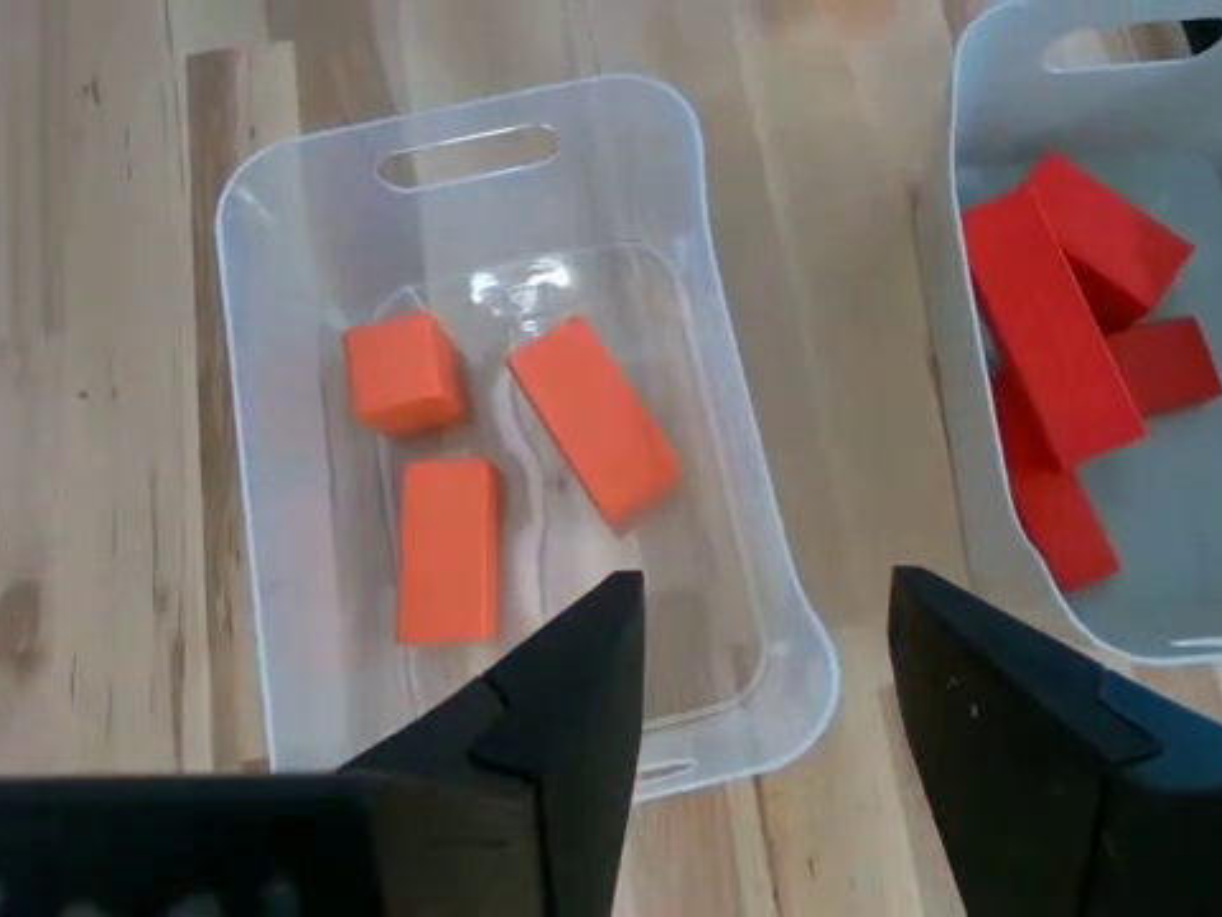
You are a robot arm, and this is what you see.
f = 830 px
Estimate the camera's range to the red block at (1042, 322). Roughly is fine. 27 cm.
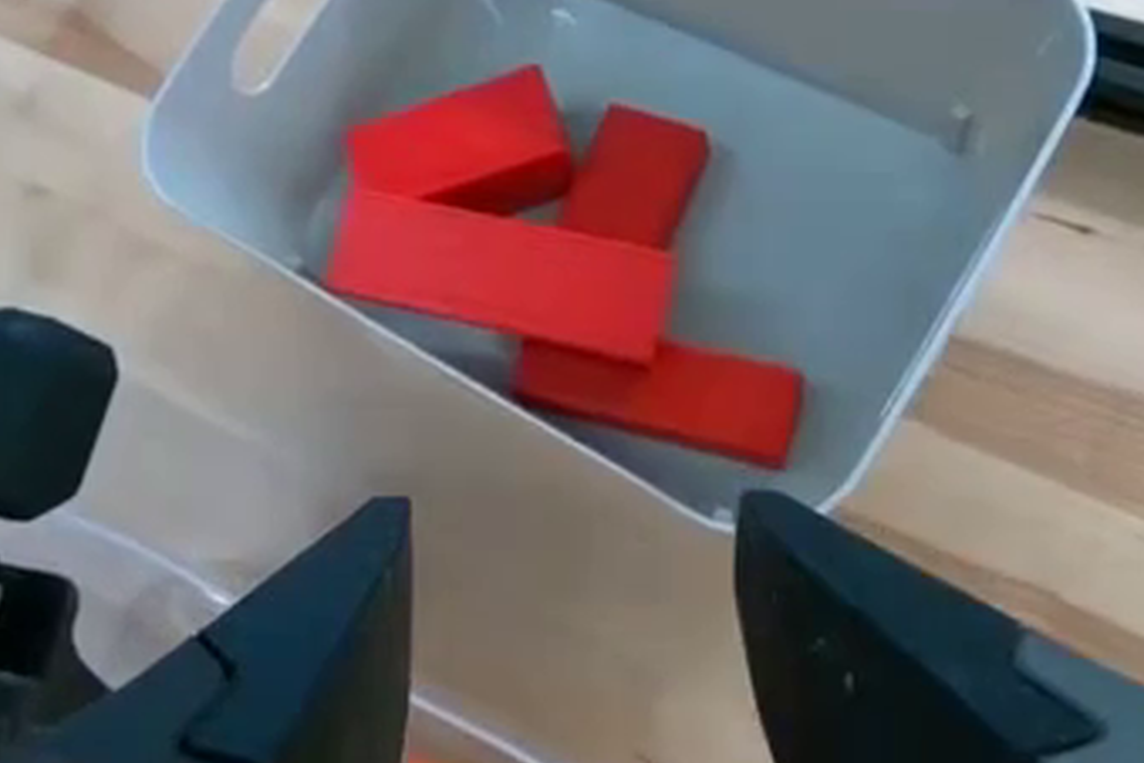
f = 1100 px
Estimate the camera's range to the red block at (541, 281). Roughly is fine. 29 cm.
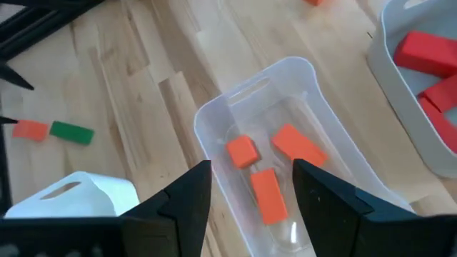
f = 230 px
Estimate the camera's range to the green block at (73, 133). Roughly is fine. 38 cm.
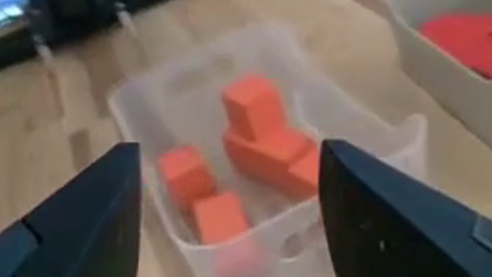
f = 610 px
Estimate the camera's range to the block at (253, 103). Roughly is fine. 39 cm.
